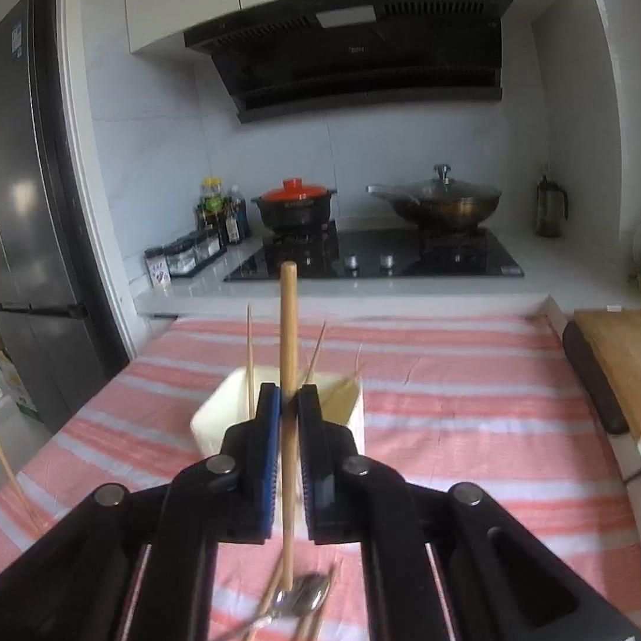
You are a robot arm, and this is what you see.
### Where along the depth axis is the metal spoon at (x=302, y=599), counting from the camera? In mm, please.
249

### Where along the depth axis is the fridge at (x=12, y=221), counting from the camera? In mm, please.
950

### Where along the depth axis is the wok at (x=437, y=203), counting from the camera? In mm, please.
771

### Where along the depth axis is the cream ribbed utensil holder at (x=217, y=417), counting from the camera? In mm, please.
385

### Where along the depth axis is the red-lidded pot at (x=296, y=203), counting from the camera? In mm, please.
951

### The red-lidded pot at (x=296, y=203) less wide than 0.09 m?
no

